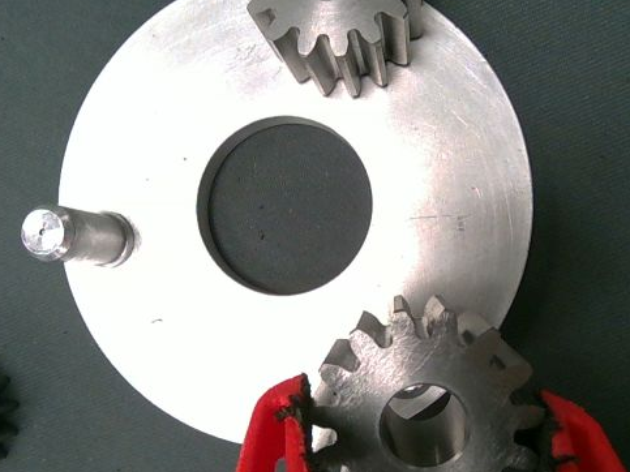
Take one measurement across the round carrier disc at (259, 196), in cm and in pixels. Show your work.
Real size ≈ 13.3 cm
Edge pixels: (70, 283), (501, 86)
Size in the image = √((501 - 70)² + (283 - 86)²) = 474 px
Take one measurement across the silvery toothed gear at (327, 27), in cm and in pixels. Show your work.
Real size ≈ 4.2 cm
Edge pixels: (258, 27), (421, 27)
Size in the image = 421 - 258 = 163 px
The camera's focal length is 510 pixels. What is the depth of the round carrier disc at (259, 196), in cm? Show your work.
Distance from the camera = focal length · real size / size in the image = 510 · 13.3 / 474 = 14.3 cm
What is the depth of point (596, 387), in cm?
14.0
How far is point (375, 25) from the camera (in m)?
0.112
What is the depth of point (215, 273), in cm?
14.1
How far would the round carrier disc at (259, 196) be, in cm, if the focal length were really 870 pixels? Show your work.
Distance from the camera = focal length · real size / size in the image = 870 · 13.3 / 474 = 24.4 cm
